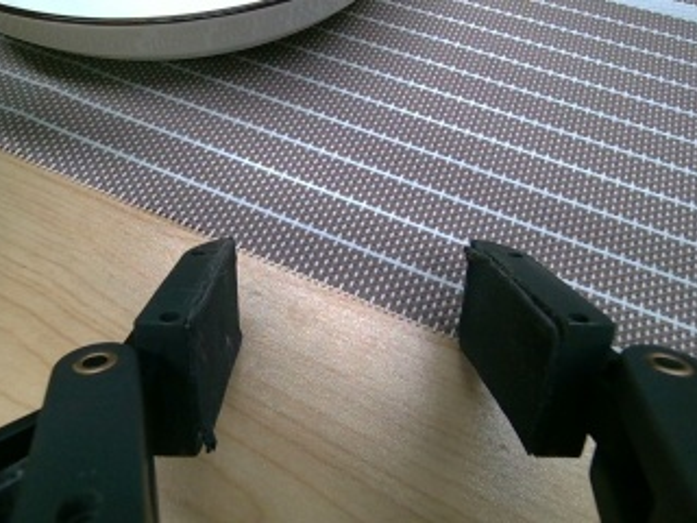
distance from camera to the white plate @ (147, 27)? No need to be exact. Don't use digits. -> eleven centimetres
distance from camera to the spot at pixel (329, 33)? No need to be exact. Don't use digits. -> sixteen centimetres
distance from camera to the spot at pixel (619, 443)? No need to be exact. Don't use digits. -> seven centimetres
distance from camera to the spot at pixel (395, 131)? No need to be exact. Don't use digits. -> fourteen centimetres
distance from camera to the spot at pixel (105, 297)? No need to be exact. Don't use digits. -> eleven centimetres
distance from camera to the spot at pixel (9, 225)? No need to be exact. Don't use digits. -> eleven centimetres
